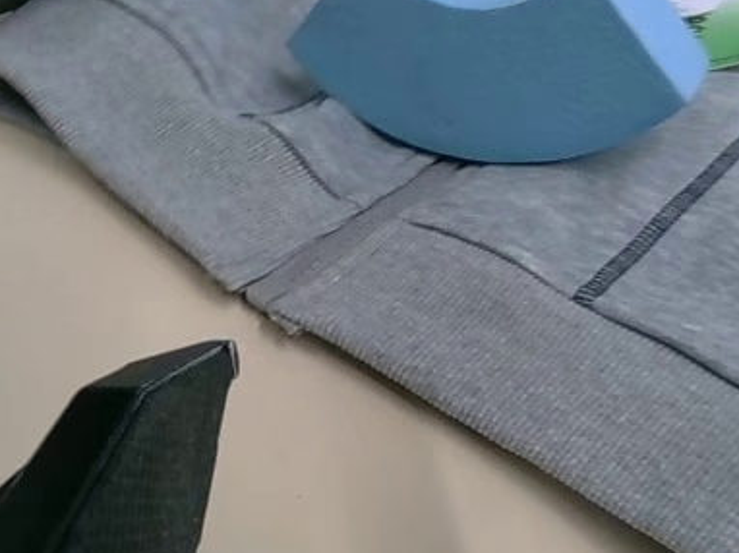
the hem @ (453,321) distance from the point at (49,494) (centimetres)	13
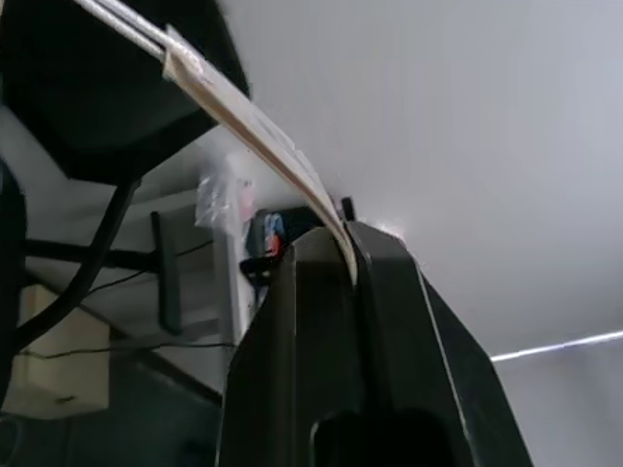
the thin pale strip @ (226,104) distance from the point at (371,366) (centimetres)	4
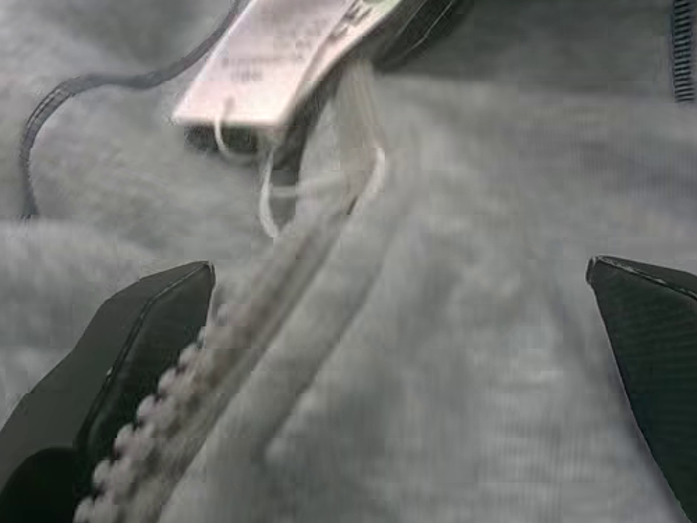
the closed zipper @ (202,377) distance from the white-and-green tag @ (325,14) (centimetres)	9
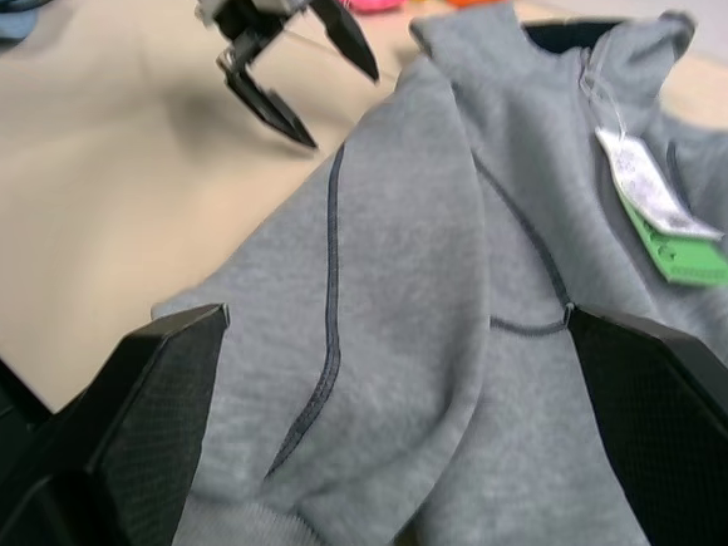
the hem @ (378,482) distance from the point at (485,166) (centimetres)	22
